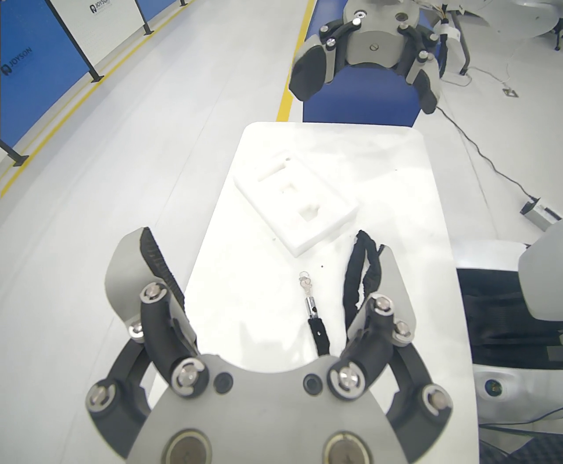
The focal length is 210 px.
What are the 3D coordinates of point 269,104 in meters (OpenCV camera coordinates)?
(0.001, -1.165, 1.837)

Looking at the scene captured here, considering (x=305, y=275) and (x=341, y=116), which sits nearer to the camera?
(x=305, y=275)

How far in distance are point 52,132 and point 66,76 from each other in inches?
30.39

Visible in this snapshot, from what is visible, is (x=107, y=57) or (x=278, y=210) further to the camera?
(x=107, y=57)

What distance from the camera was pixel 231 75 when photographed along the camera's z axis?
2.15m

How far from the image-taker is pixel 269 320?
43.6 centimetres

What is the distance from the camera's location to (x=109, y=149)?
1.79 m

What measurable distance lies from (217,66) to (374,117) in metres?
2.36

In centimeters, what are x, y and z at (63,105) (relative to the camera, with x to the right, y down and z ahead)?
(-246.9, -156.8, 229.4)

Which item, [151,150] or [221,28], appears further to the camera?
[221,28]

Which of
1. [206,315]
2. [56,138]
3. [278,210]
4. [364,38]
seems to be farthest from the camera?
[56,138]

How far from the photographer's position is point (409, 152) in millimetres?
626

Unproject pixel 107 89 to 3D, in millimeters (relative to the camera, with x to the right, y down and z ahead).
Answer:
(-1967, -1780, 2388)

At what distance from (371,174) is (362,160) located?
0.06 m

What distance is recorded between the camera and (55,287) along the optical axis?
121.4 cm

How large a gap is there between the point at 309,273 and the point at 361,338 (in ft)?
1.34

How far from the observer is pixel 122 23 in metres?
2.66

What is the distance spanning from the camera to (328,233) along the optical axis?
521 millimetres

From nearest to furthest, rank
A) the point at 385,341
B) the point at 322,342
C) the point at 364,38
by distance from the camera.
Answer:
the point at 385,341, the point at 364,38, the point at 322,342

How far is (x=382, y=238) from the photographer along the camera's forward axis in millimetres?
500

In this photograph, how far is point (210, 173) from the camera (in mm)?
1514

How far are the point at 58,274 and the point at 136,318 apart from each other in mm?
1751

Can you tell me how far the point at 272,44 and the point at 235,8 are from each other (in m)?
1.82
